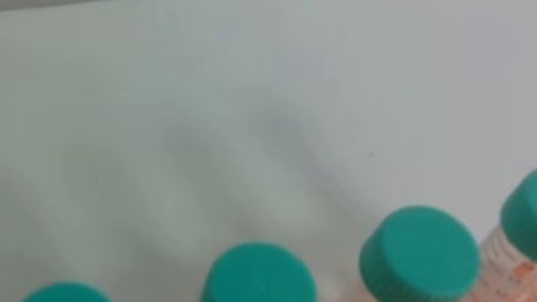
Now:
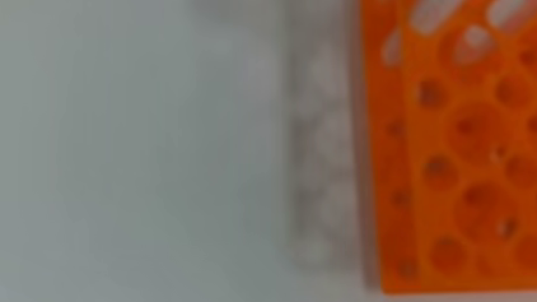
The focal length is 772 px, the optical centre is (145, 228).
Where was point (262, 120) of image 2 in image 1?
out of view
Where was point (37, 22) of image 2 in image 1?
out of view
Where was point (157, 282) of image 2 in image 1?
out of view
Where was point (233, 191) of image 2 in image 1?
out of view
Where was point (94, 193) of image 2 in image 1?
out of view
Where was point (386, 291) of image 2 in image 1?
out of view
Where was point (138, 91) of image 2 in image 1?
out of view
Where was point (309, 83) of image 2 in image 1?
out of view
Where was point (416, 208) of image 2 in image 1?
out of view
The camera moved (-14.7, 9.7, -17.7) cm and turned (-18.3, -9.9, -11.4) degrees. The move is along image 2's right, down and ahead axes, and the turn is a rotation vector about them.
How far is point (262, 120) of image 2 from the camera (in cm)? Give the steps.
Match in image 1: out of view, so can't triangulate
Depth by eye ≈ 41.3 cm
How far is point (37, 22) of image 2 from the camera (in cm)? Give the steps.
Match in image 1: out of view, so can't triangulate
Depth by eye ≈ 41.7 cm
